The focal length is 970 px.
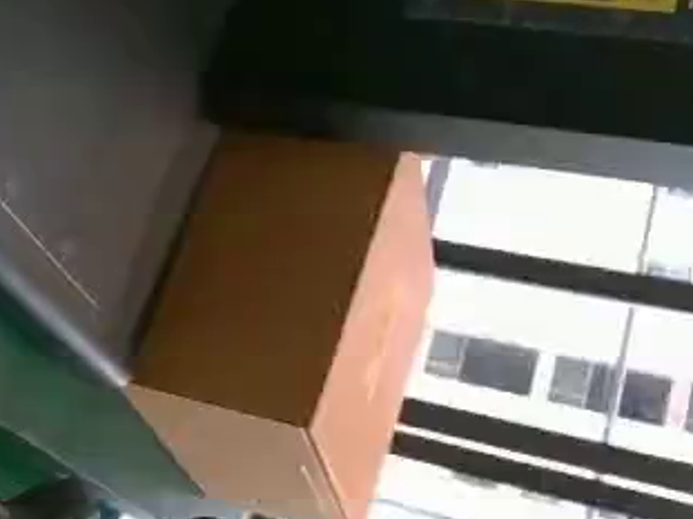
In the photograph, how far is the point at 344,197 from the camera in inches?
21.40

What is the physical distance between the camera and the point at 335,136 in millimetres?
533

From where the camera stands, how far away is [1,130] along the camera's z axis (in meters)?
0.329

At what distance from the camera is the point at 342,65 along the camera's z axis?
1.654 ft

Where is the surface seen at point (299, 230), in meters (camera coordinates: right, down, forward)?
(-0.028, -0.016, 0.537)

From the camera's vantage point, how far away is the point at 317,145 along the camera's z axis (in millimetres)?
554

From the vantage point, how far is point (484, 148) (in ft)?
1.653

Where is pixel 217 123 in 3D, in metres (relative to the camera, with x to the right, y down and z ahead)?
(-0.075, -0.077, 0.548)

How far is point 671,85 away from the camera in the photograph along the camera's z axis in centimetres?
46.7

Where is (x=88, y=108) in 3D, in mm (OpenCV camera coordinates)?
(-108, -63, 393)

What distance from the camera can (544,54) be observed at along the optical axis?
484mm

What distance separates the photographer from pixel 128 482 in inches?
22.67
